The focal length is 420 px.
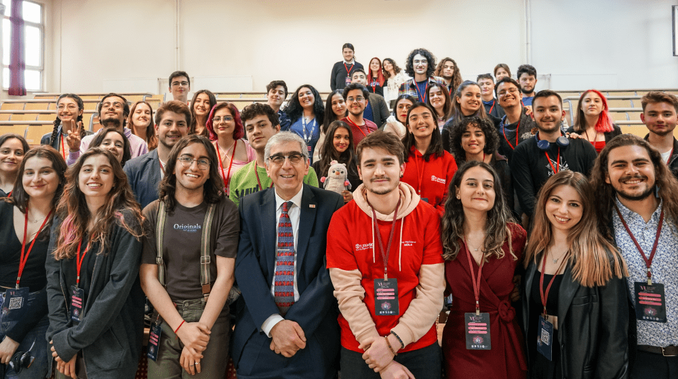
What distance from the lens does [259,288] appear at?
204 centimetres

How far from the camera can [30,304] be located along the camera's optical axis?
2303mm

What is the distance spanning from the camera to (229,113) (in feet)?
10.3

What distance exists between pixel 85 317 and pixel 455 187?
1947mm

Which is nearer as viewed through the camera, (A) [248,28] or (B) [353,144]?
(B) [353,144]

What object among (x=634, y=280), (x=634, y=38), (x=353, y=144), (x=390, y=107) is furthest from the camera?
(x=634, y=38)

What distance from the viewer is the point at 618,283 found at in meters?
1.87

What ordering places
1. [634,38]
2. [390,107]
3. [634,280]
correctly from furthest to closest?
[634,38], [390,107], [634,280]

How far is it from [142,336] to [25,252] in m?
0.85

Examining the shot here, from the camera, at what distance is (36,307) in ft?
7.61

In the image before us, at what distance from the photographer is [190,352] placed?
2006mm

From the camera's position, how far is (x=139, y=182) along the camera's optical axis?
2705 millimetres

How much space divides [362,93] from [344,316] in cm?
253

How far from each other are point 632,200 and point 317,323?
1.63 m

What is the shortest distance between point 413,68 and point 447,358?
370 cm

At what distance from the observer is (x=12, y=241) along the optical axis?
92.4 inches

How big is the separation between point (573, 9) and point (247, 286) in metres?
11.3

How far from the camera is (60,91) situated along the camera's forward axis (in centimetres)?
1134

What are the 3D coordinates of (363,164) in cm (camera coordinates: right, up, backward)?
(12, 12, -209)

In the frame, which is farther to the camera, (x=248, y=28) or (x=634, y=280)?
(x=248, y=28)

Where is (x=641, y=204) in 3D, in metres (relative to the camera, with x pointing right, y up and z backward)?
(1.46, -0.07, -2.04)

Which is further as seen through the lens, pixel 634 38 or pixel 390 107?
pixel 634 38

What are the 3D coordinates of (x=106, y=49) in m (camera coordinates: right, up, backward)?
(-6.20, 3.74, -11.21)
